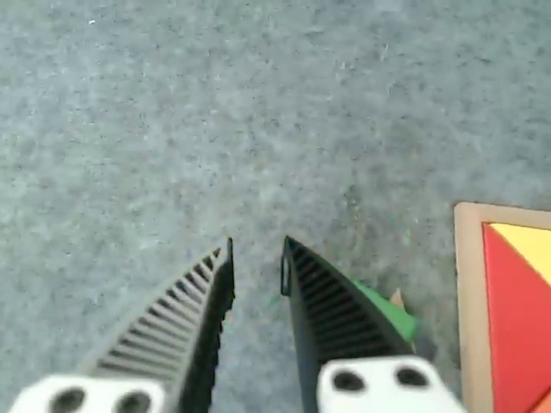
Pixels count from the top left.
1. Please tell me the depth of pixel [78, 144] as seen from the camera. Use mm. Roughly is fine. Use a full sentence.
The camera is separated from pixel [78, 144] by 216 millimetres.
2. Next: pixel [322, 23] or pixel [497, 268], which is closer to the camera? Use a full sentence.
Of pixel [322, 23] and pixel [497, 268], the lower depth value goes to pixel [497, 268].
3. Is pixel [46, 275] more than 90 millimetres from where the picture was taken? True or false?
True.
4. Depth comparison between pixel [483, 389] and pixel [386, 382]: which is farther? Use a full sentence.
Depth comparison of pixel [483, 389] and pixel [386, 382]: the farther is pixel [483, 389].
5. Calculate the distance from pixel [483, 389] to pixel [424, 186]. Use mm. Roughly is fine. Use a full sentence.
Pixel [483, 389] and pixel [424, 186] sit about 100 millimetres from each other.
